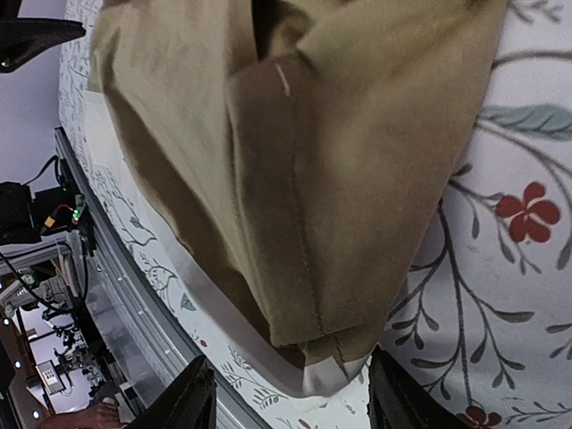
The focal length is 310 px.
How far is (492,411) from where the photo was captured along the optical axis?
0.07m

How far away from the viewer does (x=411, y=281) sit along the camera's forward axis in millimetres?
81

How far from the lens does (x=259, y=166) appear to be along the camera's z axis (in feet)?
0.23

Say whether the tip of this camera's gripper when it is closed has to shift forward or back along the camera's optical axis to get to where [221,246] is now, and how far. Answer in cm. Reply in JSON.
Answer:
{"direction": "forward", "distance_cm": 3.2}

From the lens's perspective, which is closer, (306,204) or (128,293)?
(306,204)

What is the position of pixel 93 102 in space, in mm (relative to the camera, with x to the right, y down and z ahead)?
(-191, -109, 245)

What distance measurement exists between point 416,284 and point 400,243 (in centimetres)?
2.0

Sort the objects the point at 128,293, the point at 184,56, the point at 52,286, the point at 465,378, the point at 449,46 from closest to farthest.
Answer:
the point at 449,46 < the point at 465,378 < the point at 184,56 < the point at 128,293 < the point at 52,286

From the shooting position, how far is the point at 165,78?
0.13m

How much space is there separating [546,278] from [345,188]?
0.184 ft

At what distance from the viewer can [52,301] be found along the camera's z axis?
1.00 meters

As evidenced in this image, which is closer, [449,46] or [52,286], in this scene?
[449,46]

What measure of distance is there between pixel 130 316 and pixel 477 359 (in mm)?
346

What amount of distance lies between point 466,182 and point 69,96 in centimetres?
46.8

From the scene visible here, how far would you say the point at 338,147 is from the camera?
6.7cm

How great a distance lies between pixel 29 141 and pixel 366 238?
683 mm

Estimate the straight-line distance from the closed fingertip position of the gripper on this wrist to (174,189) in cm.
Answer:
9.4

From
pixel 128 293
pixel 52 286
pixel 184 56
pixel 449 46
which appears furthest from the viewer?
pixel 52 286

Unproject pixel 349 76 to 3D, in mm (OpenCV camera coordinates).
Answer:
(14, -32, 65)

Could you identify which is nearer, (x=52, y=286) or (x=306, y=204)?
(x=306, y=204)

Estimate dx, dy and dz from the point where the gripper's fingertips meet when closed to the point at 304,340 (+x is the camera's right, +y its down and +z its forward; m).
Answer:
(0.003, -0.019, -0.017)

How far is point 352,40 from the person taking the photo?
6.3 centimetres

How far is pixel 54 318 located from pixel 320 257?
3.86m

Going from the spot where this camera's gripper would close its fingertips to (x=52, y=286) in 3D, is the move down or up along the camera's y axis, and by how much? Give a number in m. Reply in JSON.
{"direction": "down", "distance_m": 0.263}

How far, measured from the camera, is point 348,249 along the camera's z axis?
0.07 meters

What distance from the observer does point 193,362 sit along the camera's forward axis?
0.276 feet

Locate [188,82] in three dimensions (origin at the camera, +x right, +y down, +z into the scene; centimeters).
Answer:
(-4.3, -5.7, 12.0)
